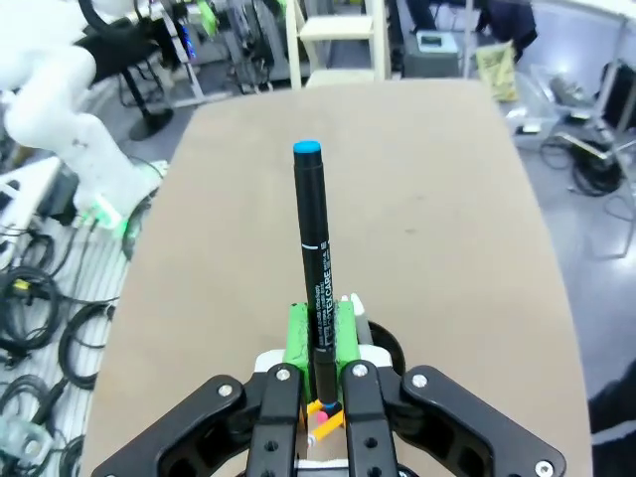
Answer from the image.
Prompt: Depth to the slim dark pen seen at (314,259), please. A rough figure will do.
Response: 12 centimeters.

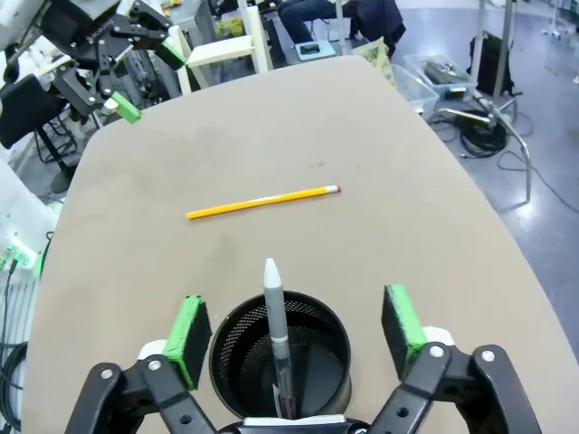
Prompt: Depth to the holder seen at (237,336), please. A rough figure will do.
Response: 20 centimeters.

